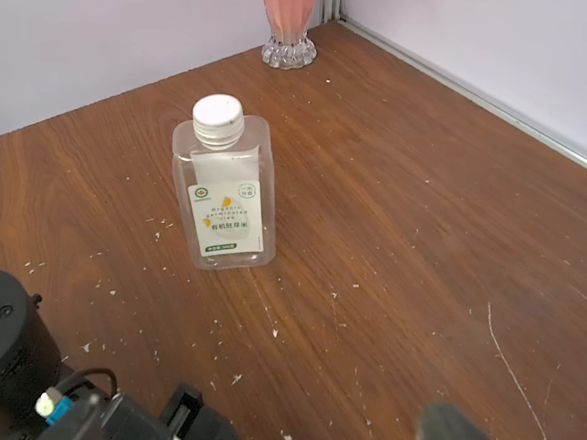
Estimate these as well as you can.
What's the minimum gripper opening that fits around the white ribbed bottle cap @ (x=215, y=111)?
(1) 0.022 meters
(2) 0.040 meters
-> 2
